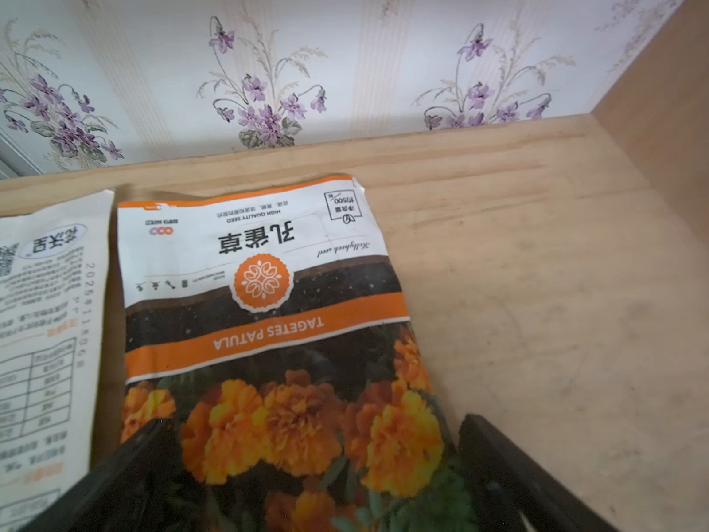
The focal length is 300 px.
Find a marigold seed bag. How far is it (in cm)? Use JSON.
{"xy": [266, 285], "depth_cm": 11.4}
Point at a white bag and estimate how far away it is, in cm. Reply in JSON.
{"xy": [4, 322], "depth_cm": 11.0}
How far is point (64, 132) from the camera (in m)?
0.325
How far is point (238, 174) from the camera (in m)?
0.151
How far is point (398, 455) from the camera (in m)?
0.086
